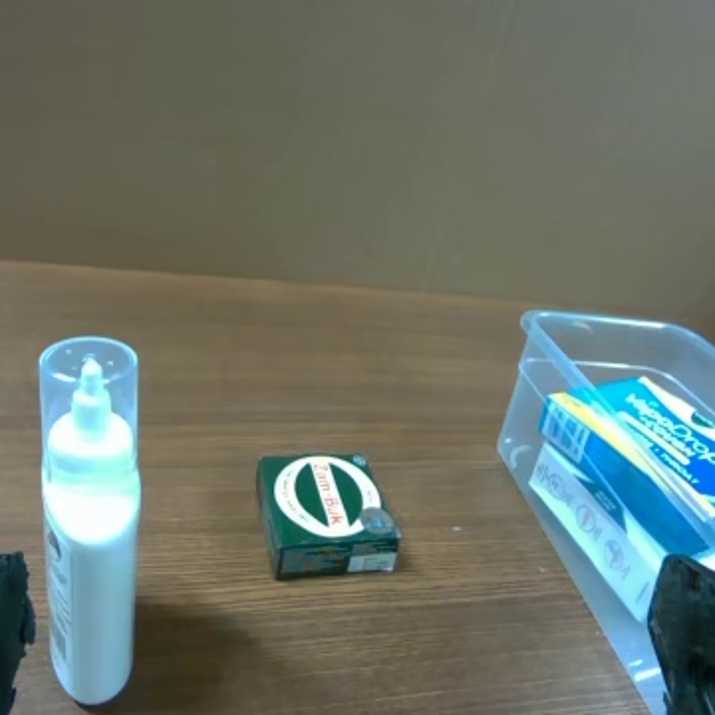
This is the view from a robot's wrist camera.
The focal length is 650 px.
The camera is separated from the bottle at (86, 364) by twenty centimetres.
In the left-right direction, the bottle is displaced from the claw by eight centimetres to the left.
The Euclidean distance from the gripper fingertips to the small green box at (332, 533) is twenty-two centimetres.
